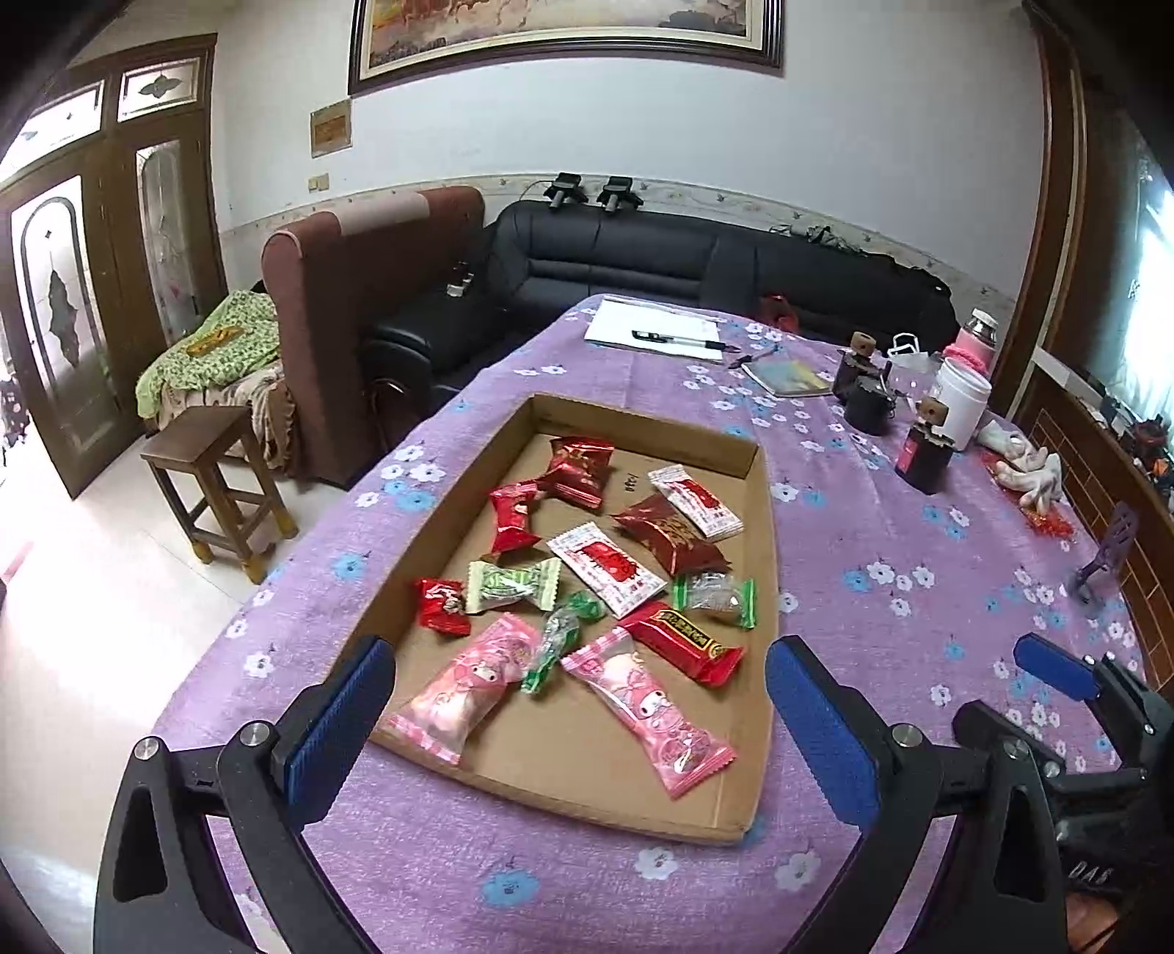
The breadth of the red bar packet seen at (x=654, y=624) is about 2.5 centimetres.
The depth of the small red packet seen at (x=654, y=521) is 29.1 centimetres.
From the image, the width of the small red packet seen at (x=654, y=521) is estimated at 3.1 centimetres.
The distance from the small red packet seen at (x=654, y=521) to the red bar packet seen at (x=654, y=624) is 7.5 centimetres.
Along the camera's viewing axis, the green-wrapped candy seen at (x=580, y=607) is 24.9 centimetres out.
